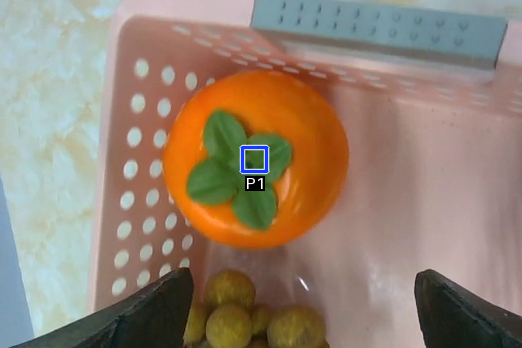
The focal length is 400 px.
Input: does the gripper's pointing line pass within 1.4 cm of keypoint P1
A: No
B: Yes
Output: A
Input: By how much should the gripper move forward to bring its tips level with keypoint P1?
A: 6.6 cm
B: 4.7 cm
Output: B
